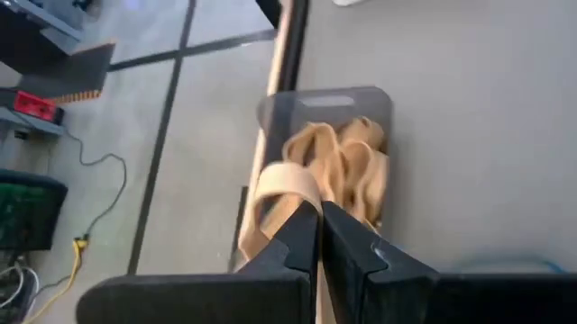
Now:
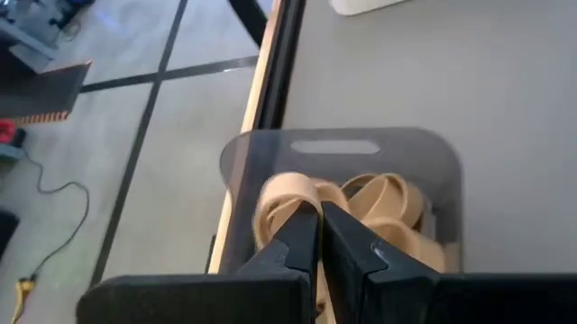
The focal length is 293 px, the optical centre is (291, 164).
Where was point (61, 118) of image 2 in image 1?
[94, 96]
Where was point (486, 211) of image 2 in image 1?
[424, 137]
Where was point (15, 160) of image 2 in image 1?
[58, 136]
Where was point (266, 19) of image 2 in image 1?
[280, 6]
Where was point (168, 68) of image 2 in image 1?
[188, 45]
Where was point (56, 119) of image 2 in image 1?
[89, 97]
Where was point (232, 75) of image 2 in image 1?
[248, 48]
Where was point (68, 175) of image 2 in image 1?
[106, 148]
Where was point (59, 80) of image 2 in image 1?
[87, 60]
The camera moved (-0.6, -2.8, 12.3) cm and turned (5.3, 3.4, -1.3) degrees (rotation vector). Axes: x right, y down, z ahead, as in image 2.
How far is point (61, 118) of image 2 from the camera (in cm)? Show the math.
Same point in image 1: (94, 96)
Lens distortion: small
Without the rotation = (94, 96) rotated by (-5.3, -3.4, 1.3) degrees = (73, 117)
Parallax in x = 73 - 61 = 12 px
Pixels from centre = 73 - 291 = -218 px
Depth = (focal length * move right - pixels from centre * move ahead) / parallax = (293 * (-0.6) - (-218) * 12.3) / 12 = (-175.8 - (-2681.4)) / 12 = 2505.6 / 12 = 208.8 cm
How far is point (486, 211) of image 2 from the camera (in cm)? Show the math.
Same point in image 1: (424, 137)
Lens distortion: small
Without the rotation = (424, 137) rotated by (-5.3, -3.4, 1.3) degrees = (403, 167)
Parallax in x = 403 - 486 = -83 px
Pixels from centre = 403 - 291 = 112 px
Depth = (focal length * move right - pixels from centre * move ahead) / parallax = (293 * (-0.6) - 112 * 12.3) / (-83) = (-175.8 - 1377.6) / (-83) = -1553.4 / (-83) = 18.7 cm
